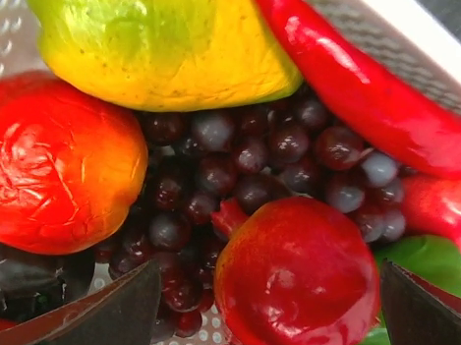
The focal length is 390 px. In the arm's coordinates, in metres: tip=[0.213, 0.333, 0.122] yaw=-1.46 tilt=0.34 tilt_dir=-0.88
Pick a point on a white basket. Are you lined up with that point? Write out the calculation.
White basket: at (376, 14)
Where the gripper would land: (266, 267)
Error right in the picture ≈ 0.045 m
Error up in the picture ≈ 0.082 m
Picture right, in the arm's axes = (cos(yaw), sin(yaw)) = (cos(-1.46), sin(-1.46)) = (0.111, -0.994)
Picture up, in the arm's axes = (-sin(yaw), cos(yaw)) = (0.994, 0.111)
Move = error right × picture right + error up × picture up = 0.045 × (0.111, -0.994) + 0.082 × (0.994, 0.111) = (0.087, -0.036) m
Goal = tip + move = (0.213, 0.333) + (0.087, -0.036) = (0.300, 0.297) m
Length of the move = √(0.087² + (-0.036)²) = 0.094 m
Lined up (within 0.02 m)? 0.094 ≥ 0.02, so no
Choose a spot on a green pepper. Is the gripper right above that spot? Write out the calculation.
Green pepper: at (433, 258)
Where the gripper would land: (266, 267)
Error right in the picture ≈ 0.094 m
Error up in the picture ≈ -0.034 m, after correcting for the viewing angle (in raw pixels, the point is above the landing spot)
Picture right, in the arm's axes = (cos(yaw), sin(yaw)) = (cos(-1.46), sin(-1.46)) = (0.111, -0.994)
Picture up, in the arm's axes = (-sin(yaw), cos(yaw)) = (0.994, 0.111)
Move = error right × picture right + error up × picture up = 0.094 × (0.111, -0.994) + (-0.034) × (0.994, 0.111) = (-0.023, -0.097) m
Goal = tip + move = (0.213, 0.333) + (-0.023, -0.097) = (0.190, 0.236) m
Length of the move = √((-0.023)² + (-0.097)²) = 0.100 m
Lined up (within 0.02 m)? 0.100 ≥ 0.02, so no
